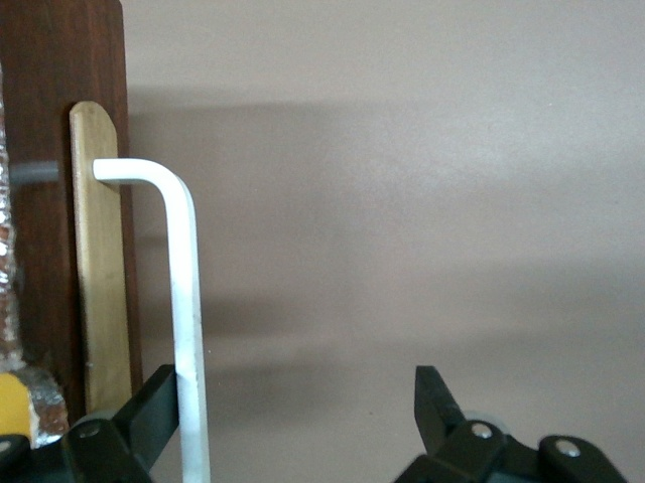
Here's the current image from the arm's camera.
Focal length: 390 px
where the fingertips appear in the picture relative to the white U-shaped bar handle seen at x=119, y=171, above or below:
below
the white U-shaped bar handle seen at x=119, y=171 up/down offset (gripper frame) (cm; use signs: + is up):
+9.1
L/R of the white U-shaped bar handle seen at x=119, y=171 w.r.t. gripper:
left
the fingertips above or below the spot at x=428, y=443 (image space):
above
